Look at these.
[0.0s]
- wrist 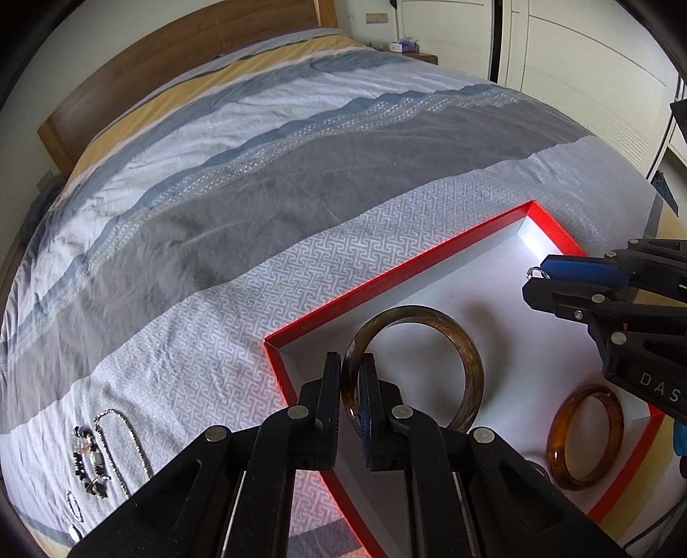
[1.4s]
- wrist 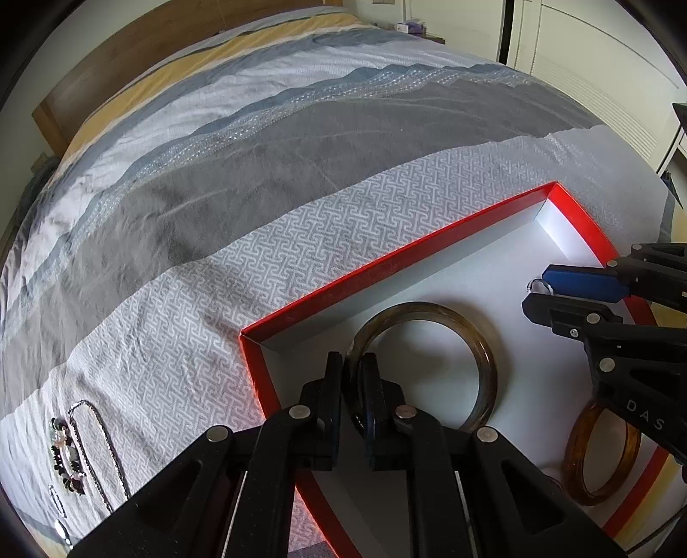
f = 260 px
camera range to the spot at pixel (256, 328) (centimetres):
10.1
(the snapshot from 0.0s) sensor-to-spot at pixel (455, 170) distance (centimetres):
22.9
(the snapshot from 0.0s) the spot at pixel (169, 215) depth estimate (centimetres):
25.2
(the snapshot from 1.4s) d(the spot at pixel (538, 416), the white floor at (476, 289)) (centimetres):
8.0
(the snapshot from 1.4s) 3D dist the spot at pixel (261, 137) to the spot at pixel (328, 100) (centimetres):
10.0
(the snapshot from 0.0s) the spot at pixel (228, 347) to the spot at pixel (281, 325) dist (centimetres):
4.1
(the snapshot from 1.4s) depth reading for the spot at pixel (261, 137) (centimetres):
22.3
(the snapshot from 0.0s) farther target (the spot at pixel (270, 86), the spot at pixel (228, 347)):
spot at pixel (270, 86)
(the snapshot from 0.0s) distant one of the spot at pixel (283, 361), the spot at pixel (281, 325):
spot at pixel (281, 325)
